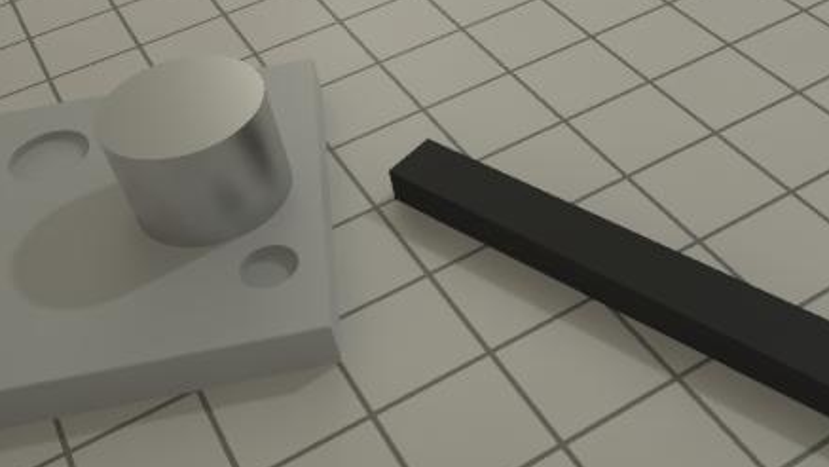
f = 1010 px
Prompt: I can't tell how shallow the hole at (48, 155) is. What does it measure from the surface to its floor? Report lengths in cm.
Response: 0.4

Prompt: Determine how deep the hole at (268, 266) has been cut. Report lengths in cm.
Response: 0.5

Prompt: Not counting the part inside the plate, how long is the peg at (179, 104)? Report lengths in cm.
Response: 3.8

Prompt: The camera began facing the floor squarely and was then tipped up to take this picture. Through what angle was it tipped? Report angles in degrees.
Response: 47

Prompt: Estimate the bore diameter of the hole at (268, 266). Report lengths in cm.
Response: 1.9

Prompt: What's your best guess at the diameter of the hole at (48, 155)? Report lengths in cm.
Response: 3.0

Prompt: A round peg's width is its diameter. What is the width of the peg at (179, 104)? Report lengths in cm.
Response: 5.5

